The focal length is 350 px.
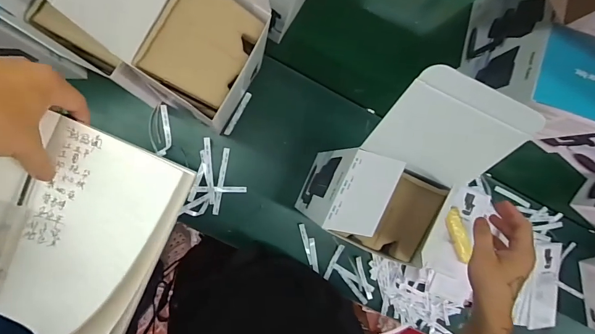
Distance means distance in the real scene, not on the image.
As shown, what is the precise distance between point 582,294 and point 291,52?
84.2cm

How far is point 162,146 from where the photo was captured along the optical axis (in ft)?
2.06

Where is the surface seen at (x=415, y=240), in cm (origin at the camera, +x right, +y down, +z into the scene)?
(15.6, 9.8, 46.6)

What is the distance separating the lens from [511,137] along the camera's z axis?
381 millimetres

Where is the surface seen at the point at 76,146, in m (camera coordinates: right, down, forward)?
(-0.202, -0.018, 0.316)

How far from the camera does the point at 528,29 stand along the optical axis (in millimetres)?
570

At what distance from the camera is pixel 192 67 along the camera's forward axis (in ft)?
1.44

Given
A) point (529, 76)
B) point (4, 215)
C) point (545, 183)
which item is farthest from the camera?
point (545, 183)

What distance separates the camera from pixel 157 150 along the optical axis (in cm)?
62.6

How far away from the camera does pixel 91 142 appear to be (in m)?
0.32

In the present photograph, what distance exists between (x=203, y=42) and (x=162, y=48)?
51 mm

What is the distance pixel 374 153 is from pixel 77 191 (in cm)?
31.7

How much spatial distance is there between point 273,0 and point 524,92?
1.257ft

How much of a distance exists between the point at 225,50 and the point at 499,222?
0.44 meters

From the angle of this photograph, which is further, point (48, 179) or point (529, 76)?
point (529, 76)

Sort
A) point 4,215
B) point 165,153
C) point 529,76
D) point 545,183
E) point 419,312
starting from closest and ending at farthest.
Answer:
1. point 4,215
2. point 529,76
3. point 165,153
4. point 419,312
5. point 545,183

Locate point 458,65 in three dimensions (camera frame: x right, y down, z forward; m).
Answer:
(0.327, -0.206, 0.734)

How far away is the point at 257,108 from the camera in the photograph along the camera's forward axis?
2.130 feet

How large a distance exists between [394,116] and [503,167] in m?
0.64

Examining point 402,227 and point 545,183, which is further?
point 545,183

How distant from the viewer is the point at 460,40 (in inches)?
29.90

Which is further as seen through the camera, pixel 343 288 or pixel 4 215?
pixel 343 288

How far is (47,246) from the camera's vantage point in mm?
312
